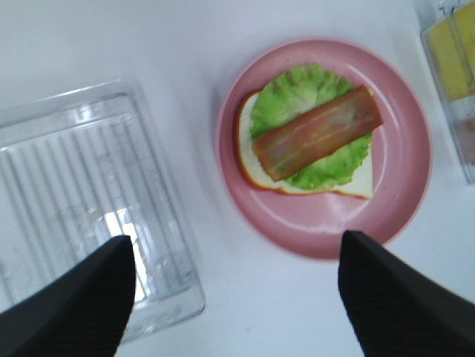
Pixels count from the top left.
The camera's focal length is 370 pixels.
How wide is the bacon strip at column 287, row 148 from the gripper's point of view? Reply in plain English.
It's about 0.043 m across.
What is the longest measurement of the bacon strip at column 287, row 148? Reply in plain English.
0.121 m end to end.
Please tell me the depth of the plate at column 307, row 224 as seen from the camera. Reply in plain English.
The plate at column 307, row 224 sits about 0.353 m away.
